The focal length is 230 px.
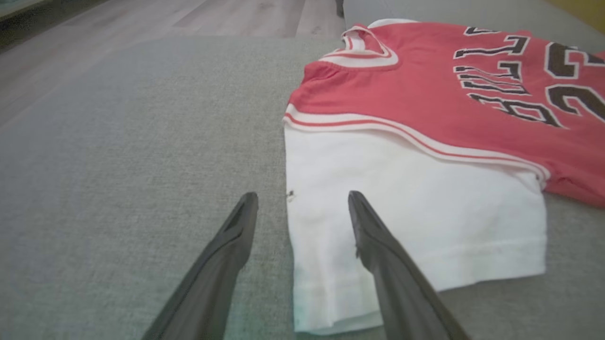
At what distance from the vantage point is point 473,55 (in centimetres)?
23.0

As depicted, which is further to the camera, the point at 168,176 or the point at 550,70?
the point at 550,70

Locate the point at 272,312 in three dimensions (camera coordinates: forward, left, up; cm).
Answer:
(9.7, 1.3, -5.6)

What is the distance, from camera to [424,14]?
47.3 centimetres

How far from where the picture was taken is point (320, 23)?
1.388 metres

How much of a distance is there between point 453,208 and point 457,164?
35mm

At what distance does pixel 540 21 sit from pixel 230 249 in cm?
77.8

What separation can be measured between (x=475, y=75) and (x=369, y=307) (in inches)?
9.19

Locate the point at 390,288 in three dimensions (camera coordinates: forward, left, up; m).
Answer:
(0.067, -0.025, -0.031)

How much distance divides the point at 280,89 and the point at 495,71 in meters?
0.211

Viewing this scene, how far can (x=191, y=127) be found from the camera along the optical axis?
0.545 ft

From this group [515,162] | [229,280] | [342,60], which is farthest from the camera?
[342,60]

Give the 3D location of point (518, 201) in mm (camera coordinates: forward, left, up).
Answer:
(108, -104, -10)

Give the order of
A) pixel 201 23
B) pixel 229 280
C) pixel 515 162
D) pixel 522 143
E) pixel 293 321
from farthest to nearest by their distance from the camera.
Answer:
pixel 201 23, pixel 522 143, pixel 515 162, pixel 293 321, pixel 229 280

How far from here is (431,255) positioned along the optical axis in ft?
0.324

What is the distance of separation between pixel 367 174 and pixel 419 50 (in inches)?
8.03

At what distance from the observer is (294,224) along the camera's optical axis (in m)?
0.116

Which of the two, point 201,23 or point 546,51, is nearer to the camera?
point 546,51

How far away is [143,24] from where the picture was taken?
130.7 centimetres

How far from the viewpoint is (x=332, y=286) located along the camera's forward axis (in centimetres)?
9.9

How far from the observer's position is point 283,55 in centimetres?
25.3

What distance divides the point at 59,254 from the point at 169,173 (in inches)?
2.60
